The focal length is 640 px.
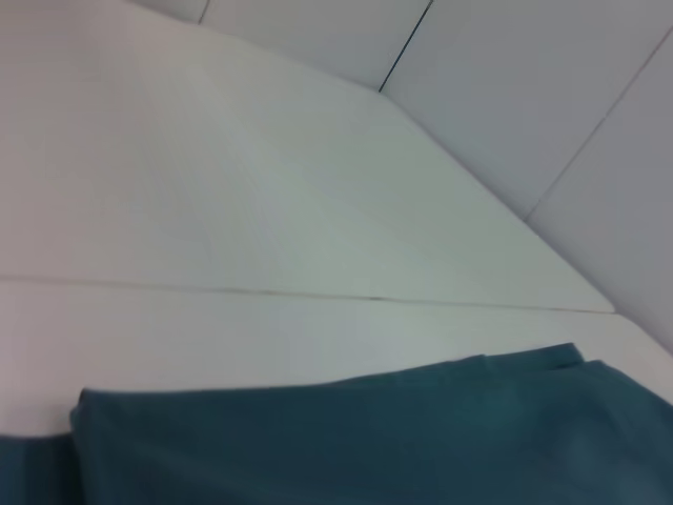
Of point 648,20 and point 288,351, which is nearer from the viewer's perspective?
point 288,351

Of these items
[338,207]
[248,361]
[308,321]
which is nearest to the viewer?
[248,361]

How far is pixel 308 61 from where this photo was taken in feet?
3.45

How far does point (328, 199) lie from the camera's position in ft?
2.09

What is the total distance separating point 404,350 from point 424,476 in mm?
118

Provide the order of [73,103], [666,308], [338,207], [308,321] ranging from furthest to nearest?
[666,308], [338,207], [73,103], [308,321]

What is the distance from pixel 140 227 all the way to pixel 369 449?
0.21 m

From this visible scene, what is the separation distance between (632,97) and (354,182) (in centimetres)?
41.5

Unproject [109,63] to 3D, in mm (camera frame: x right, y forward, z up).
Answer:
(-216, 636, 191)

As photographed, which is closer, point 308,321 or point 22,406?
point 22,406

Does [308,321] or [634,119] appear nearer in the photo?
[308,321]

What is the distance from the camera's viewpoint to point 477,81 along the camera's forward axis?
40.71 inches

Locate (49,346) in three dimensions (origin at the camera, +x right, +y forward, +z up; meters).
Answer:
(-0.134, 0.309, -0.043)

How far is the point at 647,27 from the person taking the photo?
0.84m

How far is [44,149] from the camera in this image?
449 millimetres

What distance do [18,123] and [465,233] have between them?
0.50 metres

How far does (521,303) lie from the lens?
0.68 metres

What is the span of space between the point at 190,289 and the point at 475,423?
0.696 ft

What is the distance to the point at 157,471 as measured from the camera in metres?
0.27

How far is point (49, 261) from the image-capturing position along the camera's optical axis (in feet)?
1.17

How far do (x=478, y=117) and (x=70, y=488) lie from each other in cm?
90.8

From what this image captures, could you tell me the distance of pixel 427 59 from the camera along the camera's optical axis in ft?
3.63

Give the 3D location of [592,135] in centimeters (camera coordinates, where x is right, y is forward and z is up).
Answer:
(36.3, 89.4, 16.9)
